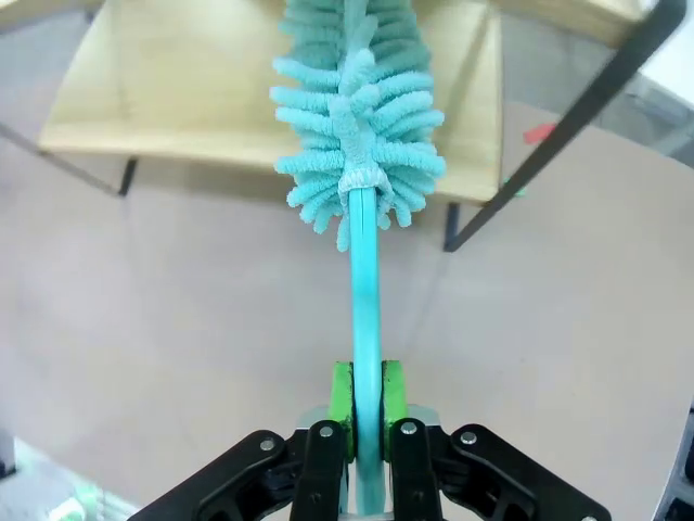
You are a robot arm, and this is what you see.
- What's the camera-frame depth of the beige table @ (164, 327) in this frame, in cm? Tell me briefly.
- The beige table @ (164, 327) sits 44.1 cm from the camera.
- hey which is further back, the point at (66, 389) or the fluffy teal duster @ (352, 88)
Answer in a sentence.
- Of the point at (66, 389) and the fluffy teal duster @ (352, 88), the more distant from the viewpoint is the point at (66, 389).
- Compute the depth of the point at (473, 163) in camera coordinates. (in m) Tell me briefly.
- The point at (473, 163) sits 0.249 m from the camera.
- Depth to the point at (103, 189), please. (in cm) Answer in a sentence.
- Relative to the camera, the point at (103, 189) sits at a depth of 48.2 cm.
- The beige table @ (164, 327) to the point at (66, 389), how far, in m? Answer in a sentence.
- The actual distance between the beige table @ (164, 327) and the point at (66, 389) is close to 0.208 m.
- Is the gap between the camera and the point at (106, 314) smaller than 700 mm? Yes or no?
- yes
